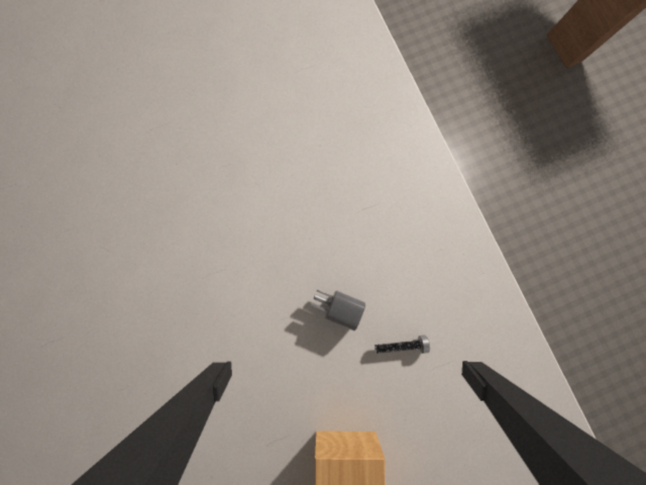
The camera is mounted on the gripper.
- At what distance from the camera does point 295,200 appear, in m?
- Estimated at 0.284 m.
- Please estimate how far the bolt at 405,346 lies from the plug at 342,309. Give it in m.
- Just about 0.065 m.
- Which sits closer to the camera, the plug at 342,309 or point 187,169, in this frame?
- I'd say the plug at 342,309.
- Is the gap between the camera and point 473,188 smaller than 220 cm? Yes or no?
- Yes
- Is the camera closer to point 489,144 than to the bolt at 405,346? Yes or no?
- No
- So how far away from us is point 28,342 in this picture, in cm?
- Somewhere near 26.9 cm.
